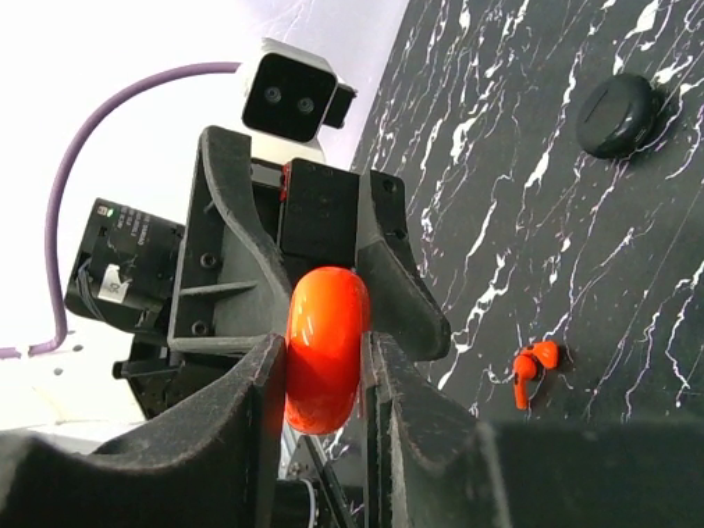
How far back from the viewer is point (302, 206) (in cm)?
26.4

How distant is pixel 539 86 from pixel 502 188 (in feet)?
0.259

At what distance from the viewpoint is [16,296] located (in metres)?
0.700

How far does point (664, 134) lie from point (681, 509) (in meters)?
0.319

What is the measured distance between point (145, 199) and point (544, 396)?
0.565 metres

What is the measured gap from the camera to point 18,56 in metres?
0.623

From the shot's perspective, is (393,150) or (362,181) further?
(393,150)

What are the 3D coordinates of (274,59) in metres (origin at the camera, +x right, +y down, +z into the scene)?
(-0.037, -0.098, 0.265)

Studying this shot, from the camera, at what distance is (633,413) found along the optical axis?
0.890 feet

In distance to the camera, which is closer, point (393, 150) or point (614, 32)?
point (614, 32)

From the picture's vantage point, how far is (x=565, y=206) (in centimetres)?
35.3

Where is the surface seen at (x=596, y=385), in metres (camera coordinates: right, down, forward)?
(0.134, 0.067, 0.296)

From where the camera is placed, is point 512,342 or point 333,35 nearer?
point 512,342

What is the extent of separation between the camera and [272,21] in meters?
0.687

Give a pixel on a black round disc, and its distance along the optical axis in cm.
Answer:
(618, 116), 30.5 cm

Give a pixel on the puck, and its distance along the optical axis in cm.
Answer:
(329, 307), 14.6 cm

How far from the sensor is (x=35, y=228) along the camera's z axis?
0.682m

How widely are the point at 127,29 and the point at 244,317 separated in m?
0.572

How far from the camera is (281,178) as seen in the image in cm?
26.8
